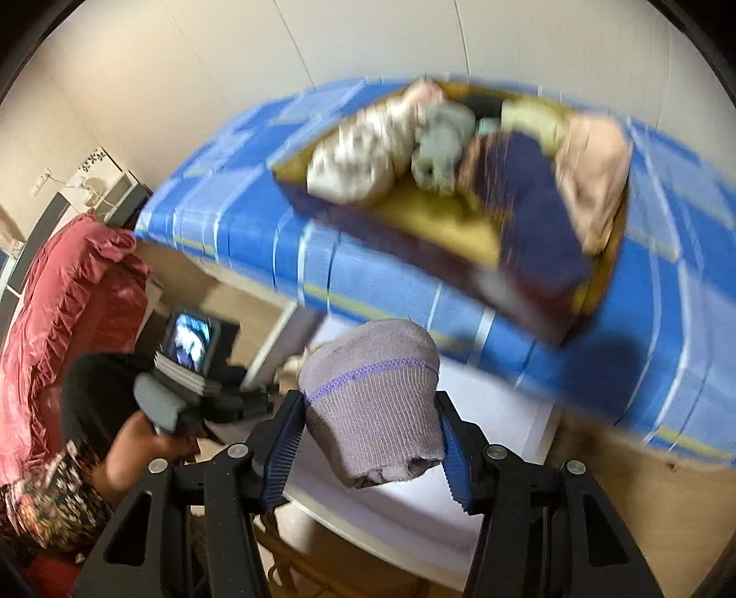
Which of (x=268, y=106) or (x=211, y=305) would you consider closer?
(x=268, y=106)

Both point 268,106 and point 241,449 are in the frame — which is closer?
point 241,449

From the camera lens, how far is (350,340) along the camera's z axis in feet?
0.39

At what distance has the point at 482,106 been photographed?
24.2cm

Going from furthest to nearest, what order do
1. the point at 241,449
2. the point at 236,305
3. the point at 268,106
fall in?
the point at 236,305 → the point at 268,106 → the point at 241,449

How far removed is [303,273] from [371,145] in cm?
13.1

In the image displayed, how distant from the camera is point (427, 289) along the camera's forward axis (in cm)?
20.0

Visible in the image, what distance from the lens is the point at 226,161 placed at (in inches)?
17.94

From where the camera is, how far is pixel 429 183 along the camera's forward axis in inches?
8.92

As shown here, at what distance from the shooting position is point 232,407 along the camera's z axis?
0.25 m

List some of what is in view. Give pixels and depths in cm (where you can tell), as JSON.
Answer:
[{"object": "red quilt", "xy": [69, 322]}, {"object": "blue checked bedcover", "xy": [377, 272], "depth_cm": 21.7}, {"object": "yellow tray", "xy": [432, 215], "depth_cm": 22.4}]

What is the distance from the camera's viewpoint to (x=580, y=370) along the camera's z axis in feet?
0.50

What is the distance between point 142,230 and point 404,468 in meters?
0.71

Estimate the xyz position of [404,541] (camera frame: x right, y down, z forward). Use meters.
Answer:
(0.050, 0.291, 0.290)

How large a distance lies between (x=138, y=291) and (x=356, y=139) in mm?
890

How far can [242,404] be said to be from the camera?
26.9 cm

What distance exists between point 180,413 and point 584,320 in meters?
0.33

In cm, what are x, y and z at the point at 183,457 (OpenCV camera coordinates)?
(-18.2, 13.7, 21.7)
